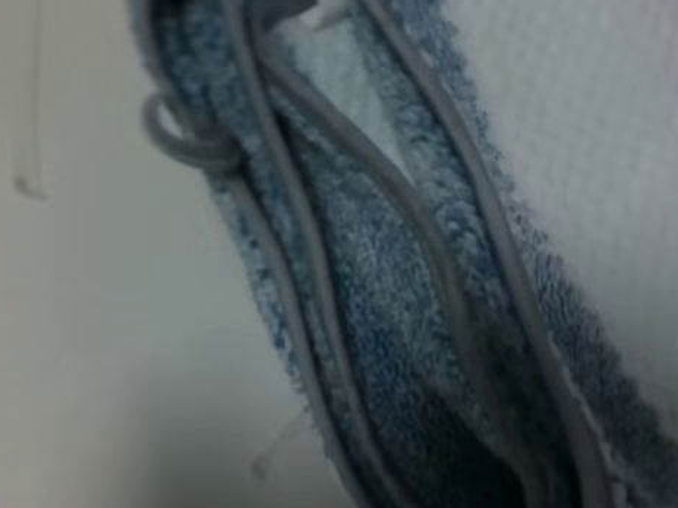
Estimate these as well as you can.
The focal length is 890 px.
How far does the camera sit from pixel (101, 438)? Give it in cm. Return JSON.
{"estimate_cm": 23.9}
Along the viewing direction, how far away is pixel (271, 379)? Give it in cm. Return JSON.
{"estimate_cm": 25.8}
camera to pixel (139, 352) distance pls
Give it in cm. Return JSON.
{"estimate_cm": 24.7}
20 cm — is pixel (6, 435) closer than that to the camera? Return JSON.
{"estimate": true}
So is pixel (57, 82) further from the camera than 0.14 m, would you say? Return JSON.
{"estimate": true}
